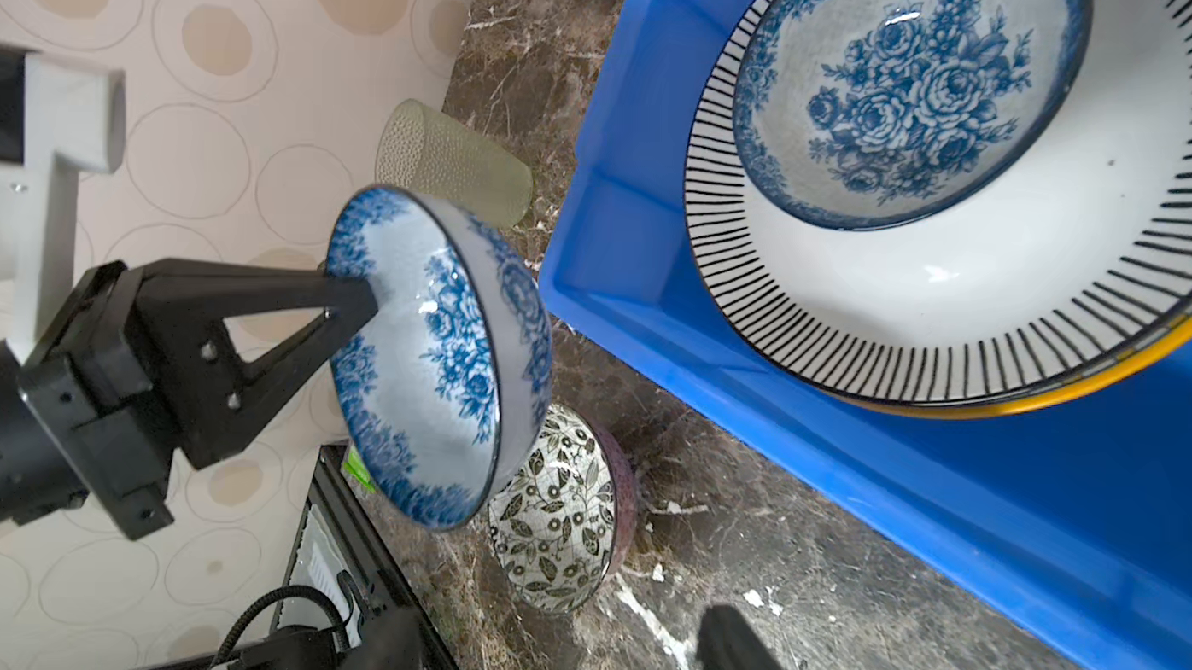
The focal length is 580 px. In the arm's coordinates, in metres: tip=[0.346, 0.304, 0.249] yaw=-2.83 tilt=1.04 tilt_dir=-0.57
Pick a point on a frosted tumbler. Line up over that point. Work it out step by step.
Frosted tumbler: at (436, 158)
Where the gripper would land: (949, 533)
Error right in the image ≈ -0.263 m
Error up in the image ≈ 0.236 m
Image right, in the arm's axes = (cos(yaw), sin(yaw)) = (cos(-2.83), sin(-2.83)) = (-0.952, -0.307)
Image up, in the arm's axes = (-sin(yaw), cos(yaw)) = (0.307, -0.952)
Move = error right × image right + error up × image up = -0.263 × (-0.952, -0.307) + 0.236 × (0.307, -0.952) = (0.323, -0.144) m
Goal = tip + move = (0.346, 0.304) + (0.323, -0.144) = (0.669, 0.160) m
Distance to move = √(0.323² + (-0.144)²) = 0.354 m
Already lined up (within 0.02 m)? 0.354 ≥ 0.02, so no
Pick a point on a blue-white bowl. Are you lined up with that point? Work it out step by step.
Blue-white bowl: at (442, 375)
Where the gripper would land: (949, 533)
Error right in the image ≈ -0.141 m
Error up in the image ≈ 0.064 m
Image right, in the arm's axes = (cos(yaw), sin(yaw)) = (cos(-2.83), sin(-2.83)) = (-0.952, -0.307)
Image up, in the arm's axes = (-sin(yaw), cos(yaw)) = (0.307, -0.952)
Move = error right × image right + error up × image up = -0.141 × (-0.952, -0.307) + 0.064 × (0.307, -0.952) = (0.154, -0.018) m
Goal = tip + move = (0.346, 0.304) + (0.154, -0.018) = (0.500, 0.286) m
Distance to move = √(0.154² + (-0.018)²) = 0.155 m
Lined up (within 0.02 m)? 0.155 ≥ 0.02, so no
